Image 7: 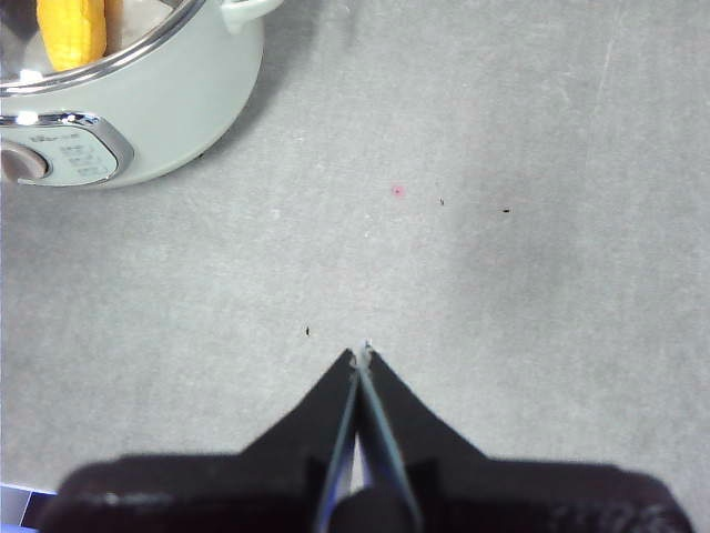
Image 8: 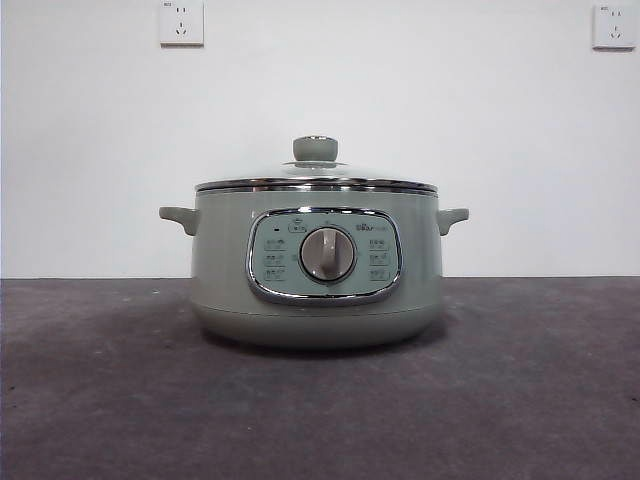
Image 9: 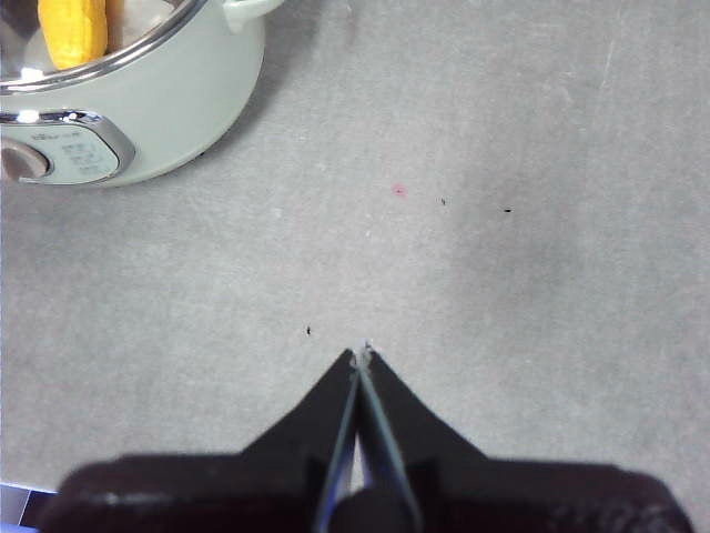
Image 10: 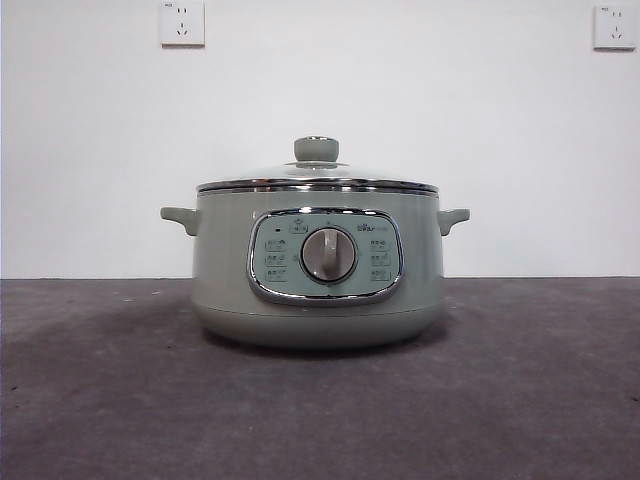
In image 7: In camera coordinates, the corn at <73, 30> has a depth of 30.8 cm.
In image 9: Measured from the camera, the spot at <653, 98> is 44.9 cm away.
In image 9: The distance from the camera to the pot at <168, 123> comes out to 32.5 cm.
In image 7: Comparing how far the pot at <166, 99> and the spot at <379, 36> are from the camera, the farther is the spot at <379, 36>.
